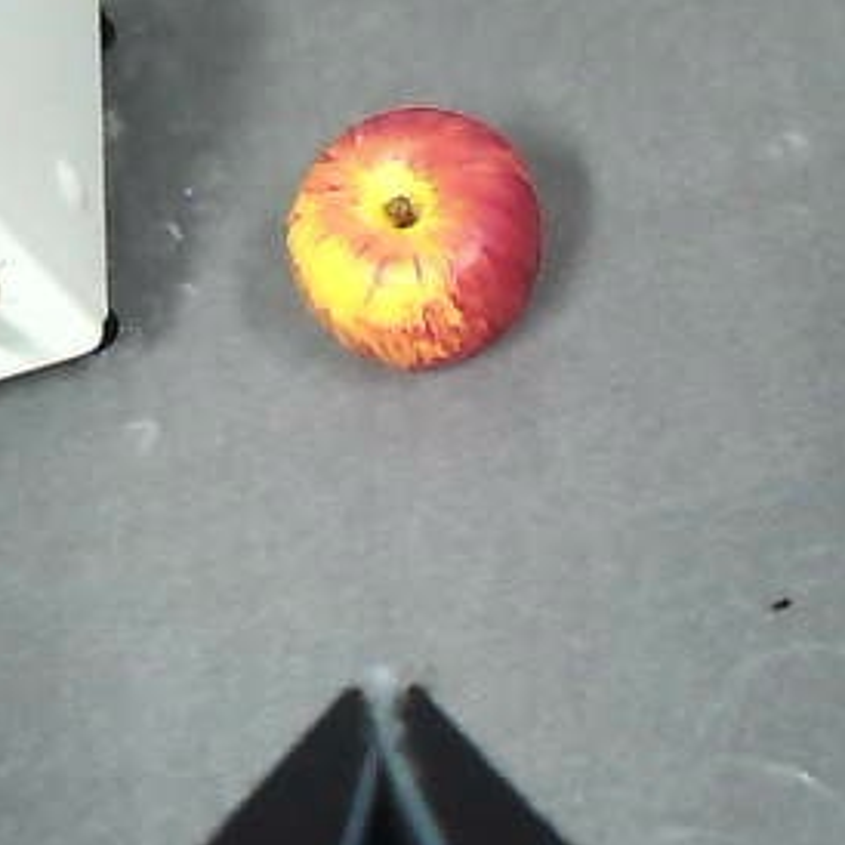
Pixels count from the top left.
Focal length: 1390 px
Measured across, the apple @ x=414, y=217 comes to 3 inches.
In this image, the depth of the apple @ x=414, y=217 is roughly 15 inches.
